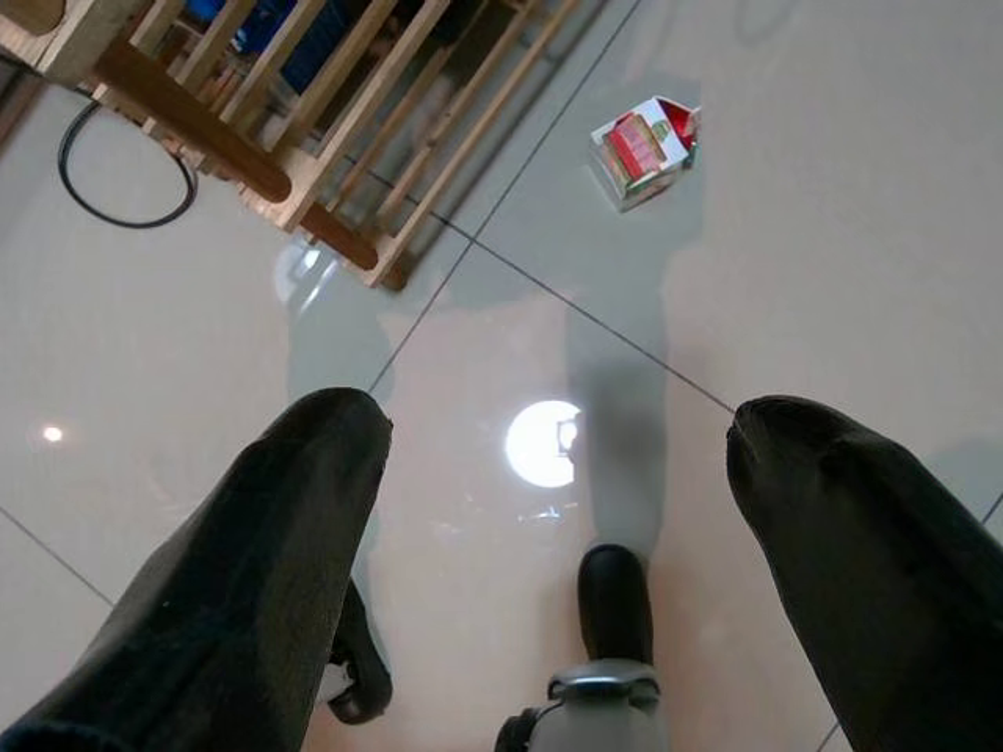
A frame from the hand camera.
To pick up the small carton, how wide is it across? A rough figure will do.
=> Roughly 12cm
